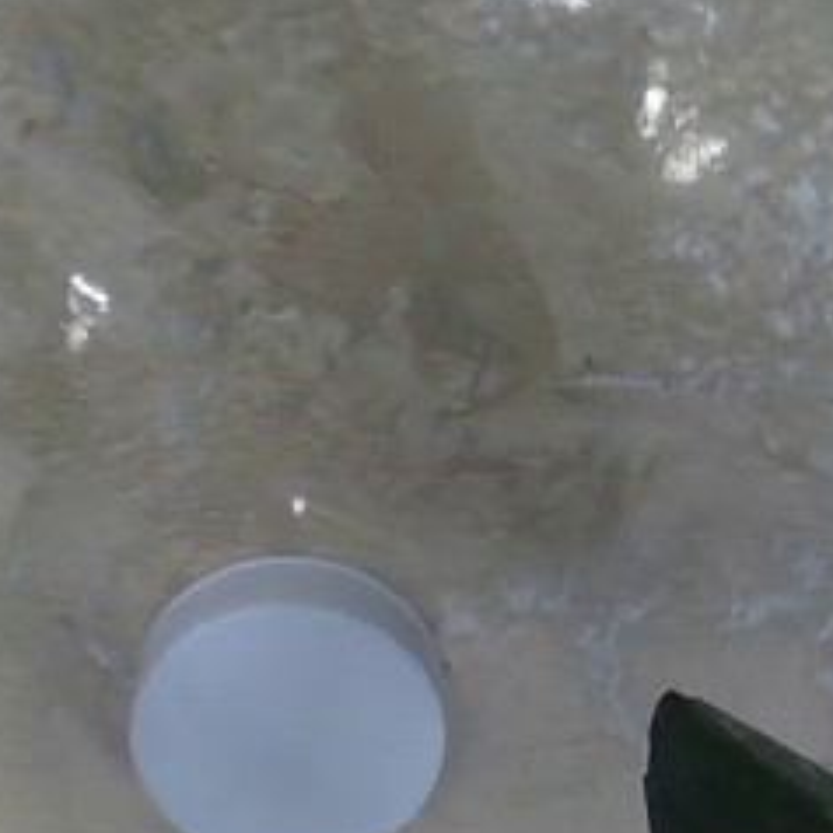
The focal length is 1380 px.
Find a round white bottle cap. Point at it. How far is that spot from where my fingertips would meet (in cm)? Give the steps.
Where the fingertips would meet: at (270, 726), depth ≈ 14.9 cm
Round white bottle cap: at (288, 715), depth ≈ 17.0 cm
Ahead = object depth − fingertip depth = 17.0 − 14.9 = 2.1 cm
Right of the fingertips ≈ 0.2 cm
Down from the fingertips ≈ 0.1 cm
Total distance = √(ahead² + right² + down²) = √(2.1² + 0.2² + 0.1²) = 2.1 cm
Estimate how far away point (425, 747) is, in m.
0.170
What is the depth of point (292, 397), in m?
0.160
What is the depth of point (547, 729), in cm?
18.1
